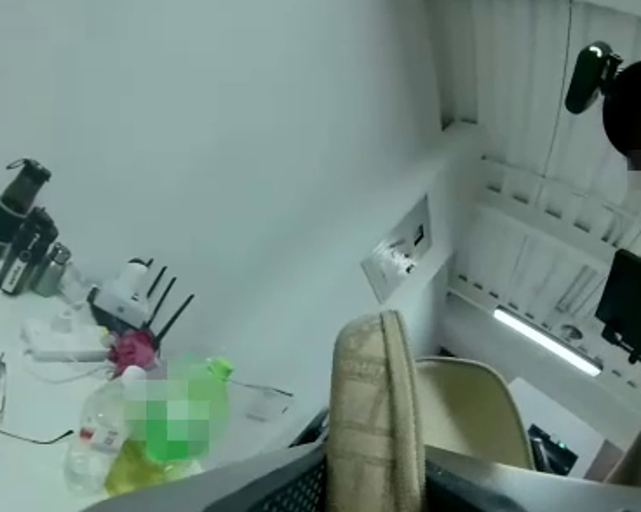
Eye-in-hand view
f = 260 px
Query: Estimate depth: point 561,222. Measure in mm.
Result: Approximately 1495 millimetres
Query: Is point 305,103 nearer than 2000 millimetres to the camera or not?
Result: Yep
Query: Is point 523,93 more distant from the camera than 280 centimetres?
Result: Nope
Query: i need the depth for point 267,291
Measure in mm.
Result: Approximately 1264 millimetres
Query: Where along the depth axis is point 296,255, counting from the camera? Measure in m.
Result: Approximately 1.30 metres
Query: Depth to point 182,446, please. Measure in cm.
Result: Approximately 28 centimetres
